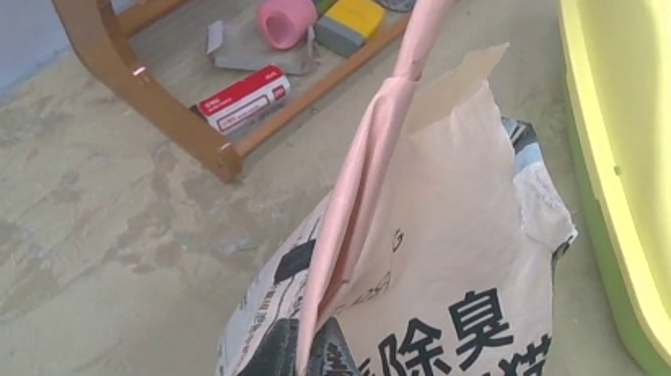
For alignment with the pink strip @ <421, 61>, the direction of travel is right.
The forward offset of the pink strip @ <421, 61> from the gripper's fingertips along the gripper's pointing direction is 1.4 in.
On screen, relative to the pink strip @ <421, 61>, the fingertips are lower.
